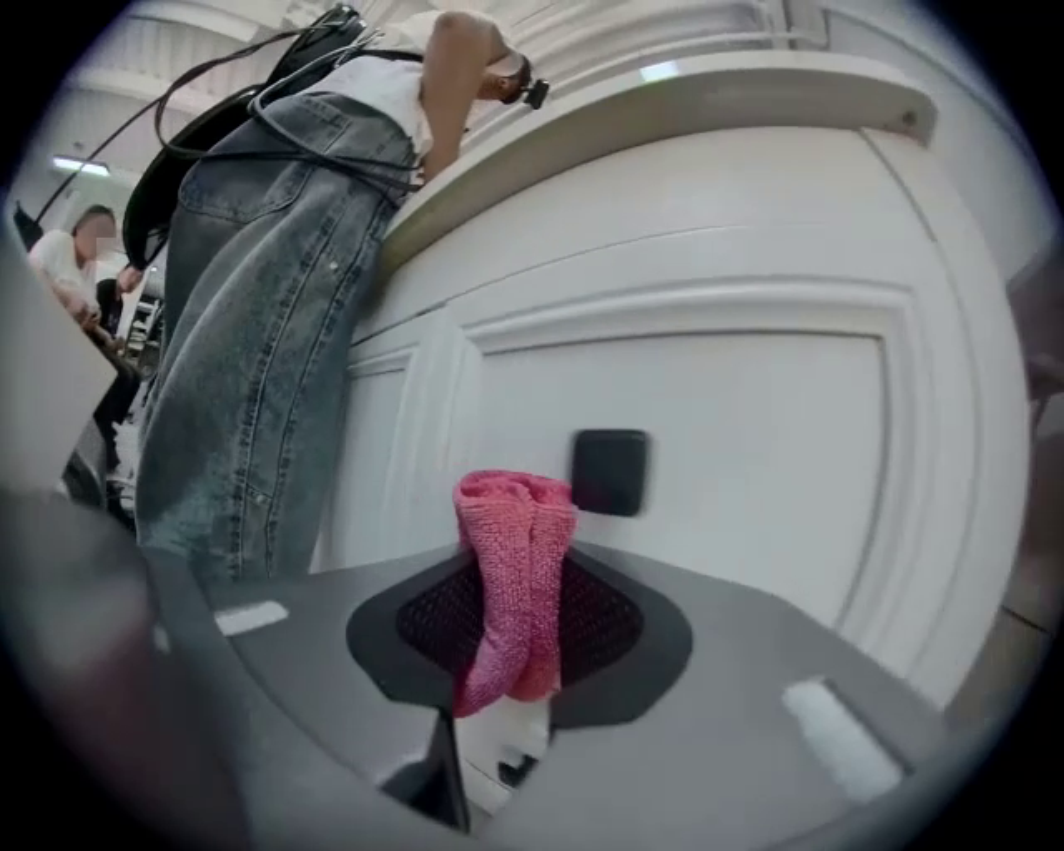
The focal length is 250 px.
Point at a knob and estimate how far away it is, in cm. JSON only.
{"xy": [610, 469], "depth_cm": 8.4}
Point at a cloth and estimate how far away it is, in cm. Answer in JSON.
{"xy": [514, 574], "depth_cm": 7.9}
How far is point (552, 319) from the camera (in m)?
0.123
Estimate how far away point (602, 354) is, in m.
0.108
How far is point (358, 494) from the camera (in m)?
0.249
